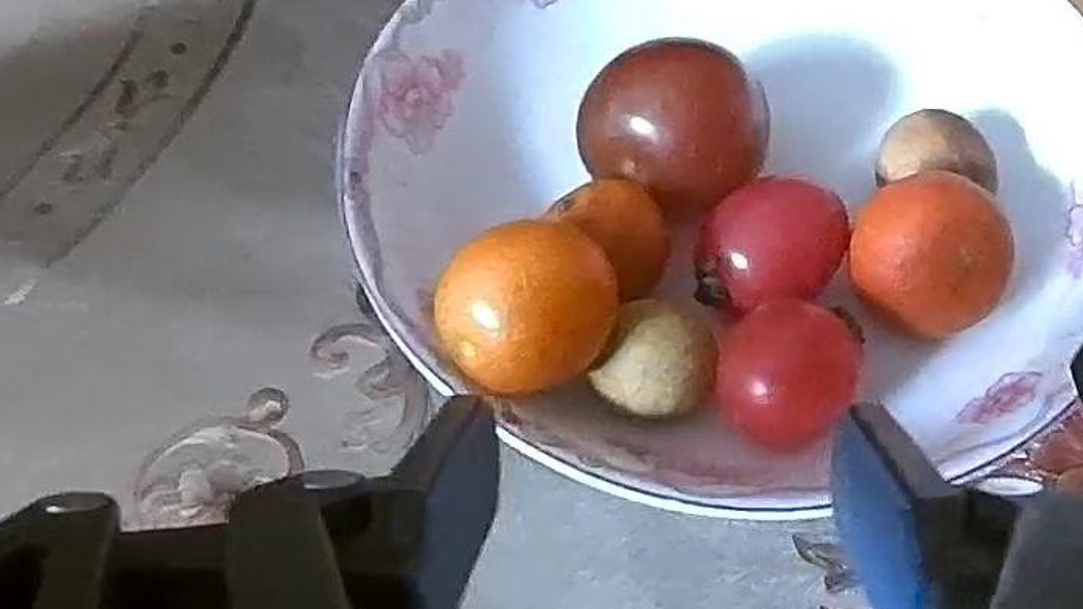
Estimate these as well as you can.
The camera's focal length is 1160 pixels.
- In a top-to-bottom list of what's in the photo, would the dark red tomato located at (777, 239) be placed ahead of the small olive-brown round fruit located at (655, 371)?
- Yes.
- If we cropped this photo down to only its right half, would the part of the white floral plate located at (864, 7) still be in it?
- Yes.
